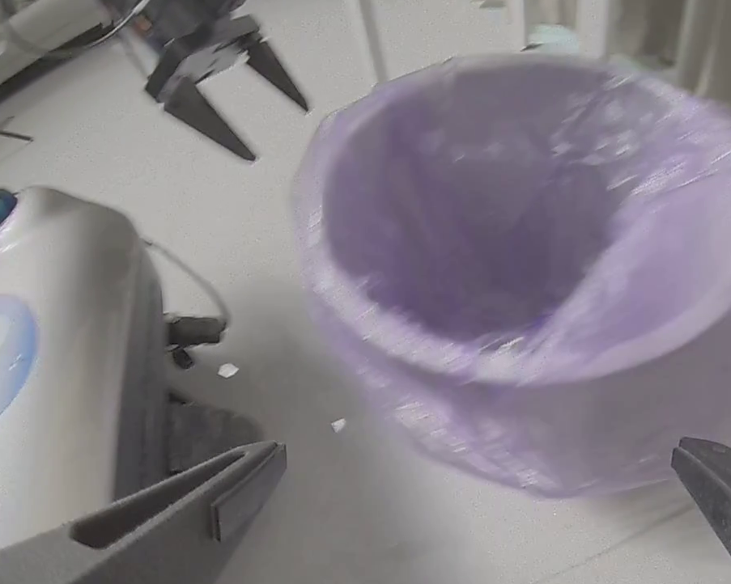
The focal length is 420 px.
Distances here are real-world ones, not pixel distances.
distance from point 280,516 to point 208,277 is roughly 31.1 centimetres
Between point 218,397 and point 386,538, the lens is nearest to point 386,538.
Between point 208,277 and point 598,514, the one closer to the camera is point 598,514.
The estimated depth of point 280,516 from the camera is 35.3 centimetres.
